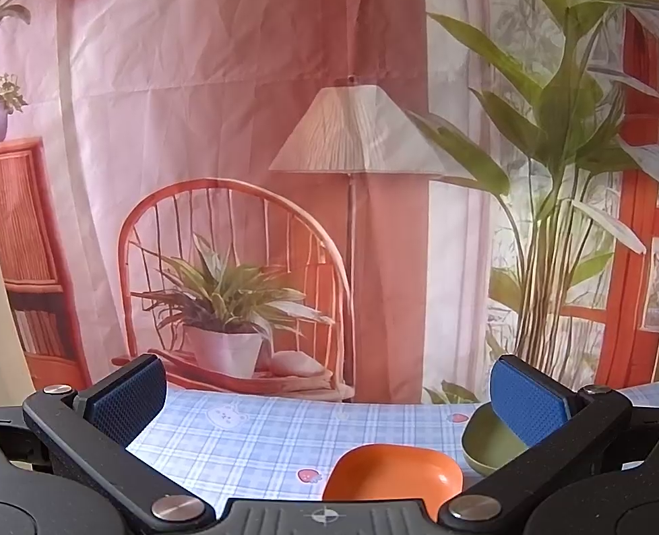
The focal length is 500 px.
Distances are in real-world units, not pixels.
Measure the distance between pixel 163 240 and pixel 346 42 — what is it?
1.285ft

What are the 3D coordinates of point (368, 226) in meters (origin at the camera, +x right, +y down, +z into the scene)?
(0.052, -0.054, 0.673)

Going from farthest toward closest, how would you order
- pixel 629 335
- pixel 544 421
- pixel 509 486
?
pixel 629 335 > pixel 544 421 > pixel 509 486

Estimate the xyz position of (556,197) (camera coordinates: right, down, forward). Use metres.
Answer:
(0.294, -0.087, 0.609)

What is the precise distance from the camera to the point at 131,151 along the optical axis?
69.7 centimetres

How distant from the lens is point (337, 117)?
2.054 feet

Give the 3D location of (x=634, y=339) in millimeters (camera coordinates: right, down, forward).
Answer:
(447, 112, 644)

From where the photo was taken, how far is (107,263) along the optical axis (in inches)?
30.66

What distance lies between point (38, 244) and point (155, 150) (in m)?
0.314

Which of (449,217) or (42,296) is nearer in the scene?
(449,217)

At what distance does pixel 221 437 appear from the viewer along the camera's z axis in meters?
0.612

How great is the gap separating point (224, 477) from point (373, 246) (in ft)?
1.157

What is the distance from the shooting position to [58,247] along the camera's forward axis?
30.98 inches

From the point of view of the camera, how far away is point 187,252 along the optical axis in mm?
739

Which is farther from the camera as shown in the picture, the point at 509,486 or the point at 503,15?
the point at 503,15

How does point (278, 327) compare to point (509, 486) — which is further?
point (278, 327)

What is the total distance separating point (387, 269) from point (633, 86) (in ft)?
1.368

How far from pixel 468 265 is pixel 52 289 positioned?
2.326 ft

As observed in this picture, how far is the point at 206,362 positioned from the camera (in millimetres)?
807

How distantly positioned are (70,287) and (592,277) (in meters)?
0.838

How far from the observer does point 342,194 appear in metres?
0.662

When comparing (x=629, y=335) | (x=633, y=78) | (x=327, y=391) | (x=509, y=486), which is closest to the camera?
(x=509, y=486)

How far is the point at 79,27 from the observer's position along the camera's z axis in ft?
2.101
